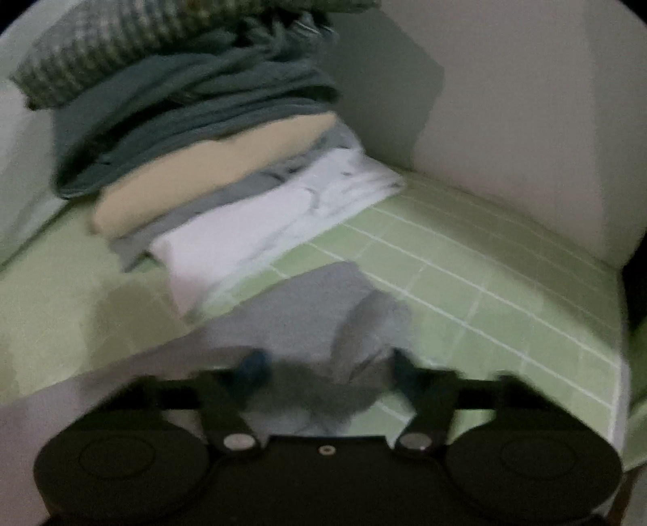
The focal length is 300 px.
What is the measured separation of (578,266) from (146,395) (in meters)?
0.316

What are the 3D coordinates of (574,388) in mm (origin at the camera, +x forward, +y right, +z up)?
(132, 152, -66)

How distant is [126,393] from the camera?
0.231ft

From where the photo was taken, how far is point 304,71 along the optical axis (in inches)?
6.77

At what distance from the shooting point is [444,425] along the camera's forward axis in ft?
0.198

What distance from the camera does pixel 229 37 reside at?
143 mm

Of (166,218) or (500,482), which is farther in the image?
(166,218)

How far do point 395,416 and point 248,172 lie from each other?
7.17 inches

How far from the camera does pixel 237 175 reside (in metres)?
0.198

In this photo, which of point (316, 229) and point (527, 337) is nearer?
point (527, 337)

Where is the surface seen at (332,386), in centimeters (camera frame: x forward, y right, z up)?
(14.5, 0.2, -5.3)

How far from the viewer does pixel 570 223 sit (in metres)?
0.239

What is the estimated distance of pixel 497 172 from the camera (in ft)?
0.879

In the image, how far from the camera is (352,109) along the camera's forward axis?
32.4 cm

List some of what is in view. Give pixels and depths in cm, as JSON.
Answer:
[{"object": "wall", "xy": [526, 113], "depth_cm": 20.9}]

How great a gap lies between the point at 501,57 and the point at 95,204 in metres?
0.521

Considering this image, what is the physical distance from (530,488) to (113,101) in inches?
9.44

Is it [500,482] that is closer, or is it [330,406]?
[500,482]
